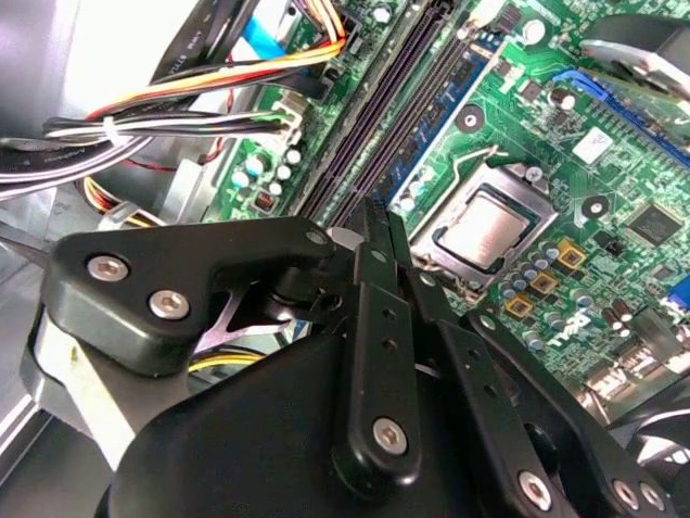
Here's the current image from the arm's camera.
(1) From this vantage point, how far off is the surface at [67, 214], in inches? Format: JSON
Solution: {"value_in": 7.3}
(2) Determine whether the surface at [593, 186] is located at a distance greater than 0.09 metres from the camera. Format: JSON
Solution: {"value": true}
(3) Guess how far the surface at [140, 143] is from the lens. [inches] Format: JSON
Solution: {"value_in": 6.0}
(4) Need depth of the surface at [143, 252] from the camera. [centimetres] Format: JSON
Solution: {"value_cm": 8.2}
